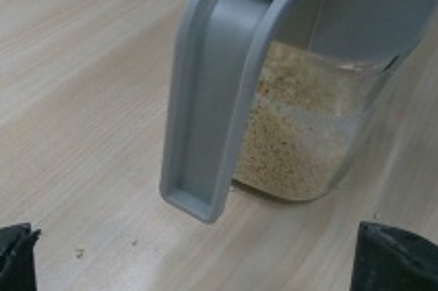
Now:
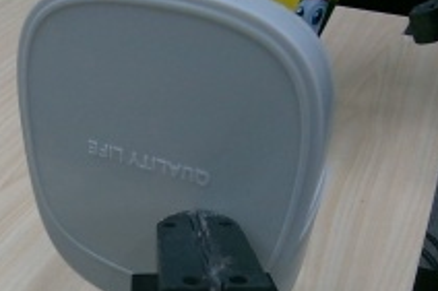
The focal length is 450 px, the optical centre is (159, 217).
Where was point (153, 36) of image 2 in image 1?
out of view
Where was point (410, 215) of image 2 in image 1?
out of view
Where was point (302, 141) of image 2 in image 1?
moved
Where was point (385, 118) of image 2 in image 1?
out of view
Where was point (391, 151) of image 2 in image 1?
out of view
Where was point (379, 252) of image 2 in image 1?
out of view
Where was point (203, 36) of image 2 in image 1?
out of view
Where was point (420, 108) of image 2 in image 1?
out of view
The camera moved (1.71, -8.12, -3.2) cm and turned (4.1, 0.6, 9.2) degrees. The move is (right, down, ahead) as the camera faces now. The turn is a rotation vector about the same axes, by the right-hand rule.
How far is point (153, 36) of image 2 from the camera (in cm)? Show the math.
Match in image 1: out of view, so can't triangulate
Estimated depth ≈ 9.1 cm
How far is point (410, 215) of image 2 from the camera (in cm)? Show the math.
Match in image 1: out of view, so can't triangulate
Estimated depth ≈ 27.2 cm
